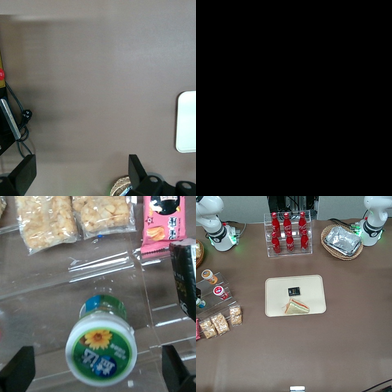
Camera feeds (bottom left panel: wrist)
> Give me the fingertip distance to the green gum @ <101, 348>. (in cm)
0.9 centimetres
